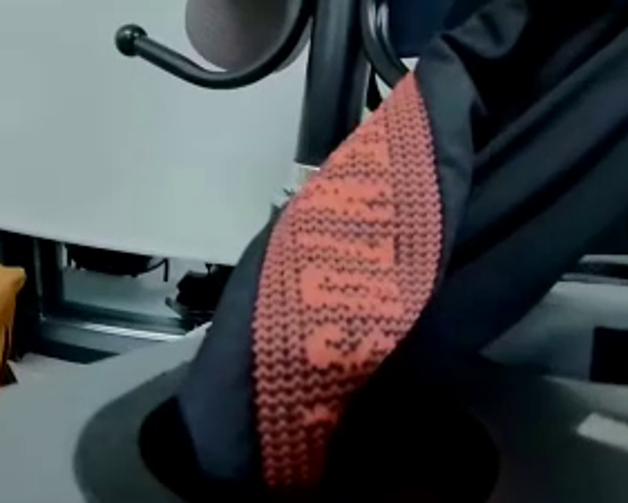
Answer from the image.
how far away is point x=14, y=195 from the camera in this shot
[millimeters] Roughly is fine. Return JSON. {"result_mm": 445}
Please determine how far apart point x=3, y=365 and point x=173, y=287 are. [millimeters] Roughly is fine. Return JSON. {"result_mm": 688}
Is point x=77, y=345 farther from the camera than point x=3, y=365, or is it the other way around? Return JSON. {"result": "point x=77, y=345"}
